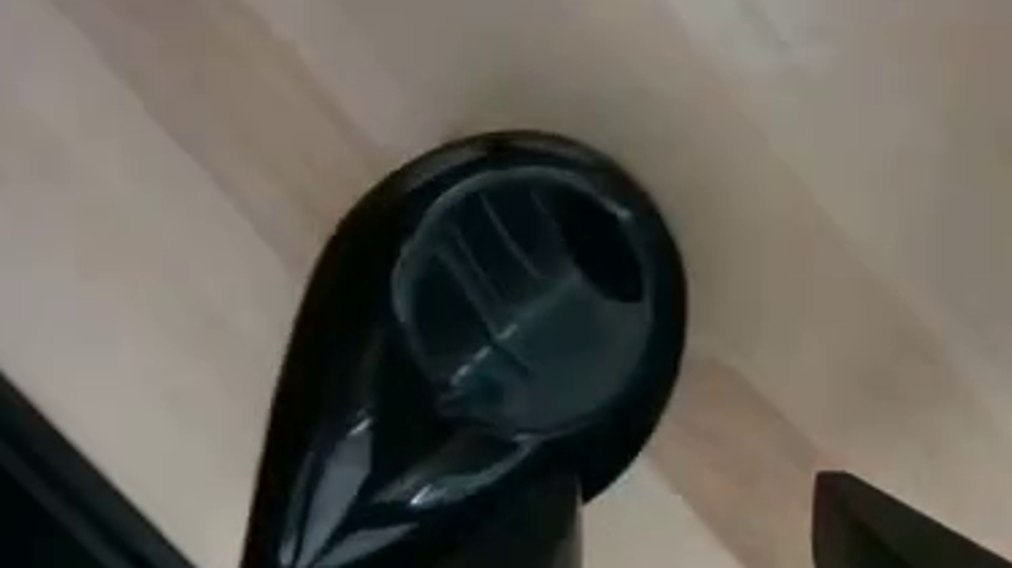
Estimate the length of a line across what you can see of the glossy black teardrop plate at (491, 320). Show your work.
Actual size ~ 6.6 cm
Opposite edges: (265, 443), (672, 246)
Size in the image = sqrt((672 - 265)**2 + (443 - 246)**2) = 452 px
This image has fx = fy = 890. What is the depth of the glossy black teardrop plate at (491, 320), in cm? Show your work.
Depth = focal length * actual size / size in the image = 890 * 6.6 / 452 = 13.0 cm
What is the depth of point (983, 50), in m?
0.10
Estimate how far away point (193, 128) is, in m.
0.14
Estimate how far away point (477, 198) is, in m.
0.12
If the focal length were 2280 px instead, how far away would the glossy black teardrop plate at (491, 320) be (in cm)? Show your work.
Depth = focal length * actual size / size in the image = 2280 * 6.6 / 452 = 33.3 cm
